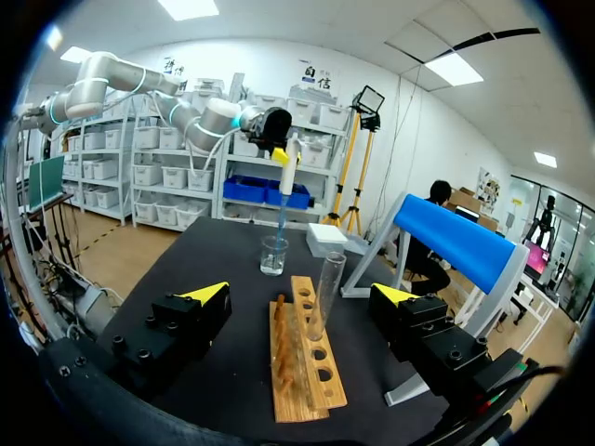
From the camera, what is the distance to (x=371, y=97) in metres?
1.472

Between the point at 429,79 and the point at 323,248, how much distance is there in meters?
2.932

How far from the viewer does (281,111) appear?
0.414m

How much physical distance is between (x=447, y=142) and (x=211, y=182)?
11.796ft

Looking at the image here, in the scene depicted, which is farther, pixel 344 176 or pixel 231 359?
pixel 344 176

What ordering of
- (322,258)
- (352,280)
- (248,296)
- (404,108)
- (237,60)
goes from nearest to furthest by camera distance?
(248,296), (352,280), (322,258), (237,60), (404,108)

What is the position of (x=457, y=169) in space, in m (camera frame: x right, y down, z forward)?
(2.833, -0.877, 2.644)

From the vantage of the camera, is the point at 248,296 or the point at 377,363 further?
the point at 248,296

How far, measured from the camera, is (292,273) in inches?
19.59

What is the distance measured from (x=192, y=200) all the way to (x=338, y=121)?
1.841 metres

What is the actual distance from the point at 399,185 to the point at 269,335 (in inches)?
111.08

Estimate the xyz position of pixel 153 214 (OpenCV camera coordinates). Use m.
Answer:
(-1.677, -0.043, 1.773)

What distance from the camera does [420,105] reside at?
223.4 centimetres

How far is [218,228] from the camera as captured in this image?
668mm

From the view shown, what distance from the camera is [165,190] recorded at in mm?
1732

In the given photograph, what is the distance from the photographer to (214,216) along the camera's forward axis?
6.269 ft

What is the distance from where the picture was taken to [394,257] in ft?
7.707

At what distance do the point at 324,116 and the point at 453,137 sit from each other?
256.3 cm

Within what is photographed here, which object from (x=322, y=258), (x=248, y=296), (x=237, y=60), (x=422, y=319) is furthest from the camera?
(x=237, y=60)

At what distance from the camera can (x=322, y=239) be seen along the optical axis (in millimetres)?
588

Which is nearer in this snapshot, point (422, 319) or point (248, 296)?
point (422, 319)

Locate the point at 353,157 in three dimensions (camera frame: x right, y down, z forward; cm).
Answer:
(66.5, -77.0, 236.0)

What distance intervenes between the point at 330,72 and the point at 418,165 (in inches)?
72.96
